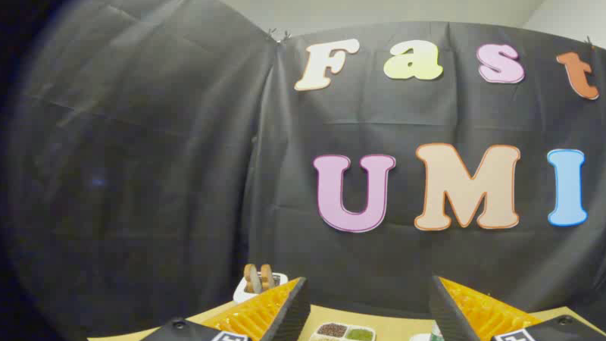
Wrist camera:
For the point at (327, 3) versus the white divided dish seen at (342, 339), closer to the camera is the white divided dish seen at (342, 339).
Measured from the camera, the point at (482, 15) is 919 mm away.
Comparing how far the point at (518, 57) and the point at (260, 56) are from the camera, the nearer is the point at (518, 57).
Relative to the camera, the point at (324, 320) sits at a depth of 612 mm.
